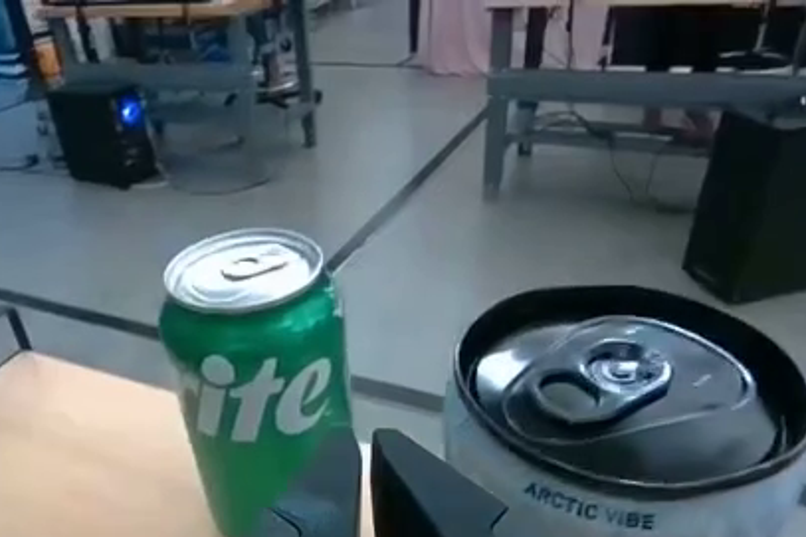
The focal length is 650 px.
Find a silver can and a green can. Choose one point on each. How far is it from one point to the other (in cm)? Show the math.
Silver can: at (632, 405), depth ≈ 9.8 cm
Green can: at (250, 314), depth ≈ 20.2 cm
Offset in the image plane ≈ 7.1 cm
Depth offset = 20.2 − 9.8 = 10.4 cm
Total distance = √(offset in the image plane² + depth offset²) = √(7.1² + 10.4²) = 12.6 cm
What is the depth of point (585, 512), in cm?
8.8
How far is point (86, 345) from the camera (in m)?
2.161
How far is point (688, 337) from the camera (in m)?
0.112
